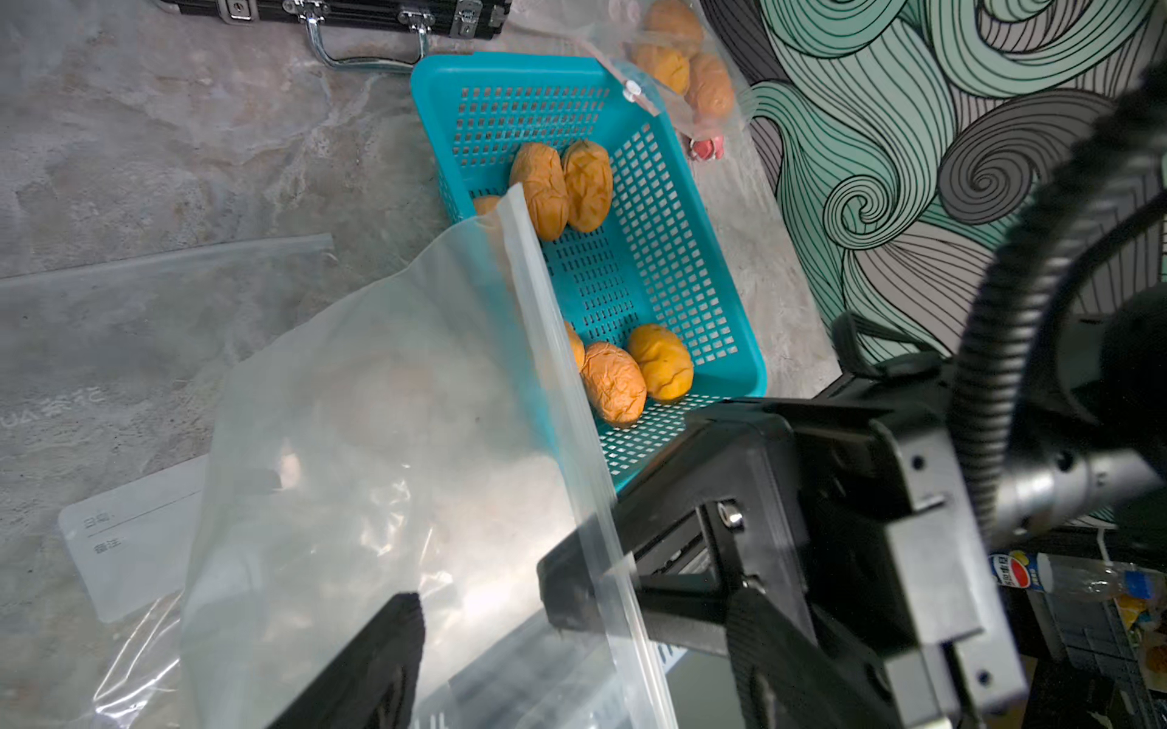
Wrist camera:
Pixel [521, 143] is 1.5 inches above the table.
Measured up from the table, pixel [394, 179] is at 0.0 inches.
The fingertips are 11.5 inches off the table.
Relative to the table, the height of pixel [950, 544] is 13.3 inches.
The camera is 15.1 inches above the table.
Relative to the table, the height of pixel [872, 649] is 12.7 inches.
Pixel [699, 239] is 3.9 inches above the table.
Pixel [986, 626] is 13.4 inches above the table.
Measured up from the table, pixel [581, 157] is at 1.9 inches.
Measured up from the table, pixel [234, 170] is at 0.0 inches.
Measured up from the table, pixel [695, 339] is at 2.1 inches.
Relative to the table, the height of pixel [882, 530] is 13.0 inches.
